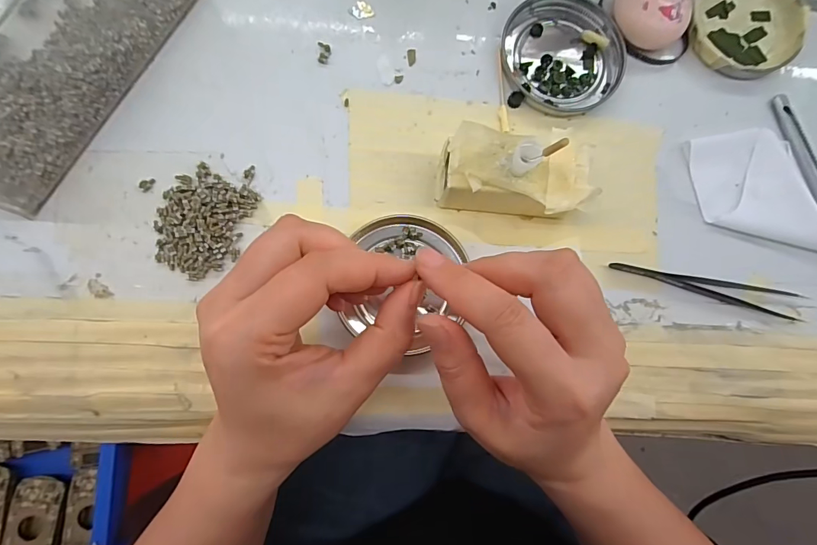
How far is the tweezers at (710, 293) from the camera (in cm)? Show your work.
Edge pixels: (610, 263), (797, 297)
Real size across the view ≈ 11.9 cm
Size in pixels = √((797 - 610)² + (297 - 263)²) = 190 px
Focal length ≈ 420 px
Depth = focal length × real size / size in pixels = 420 × 11.9 / 190 = 26.3 cm
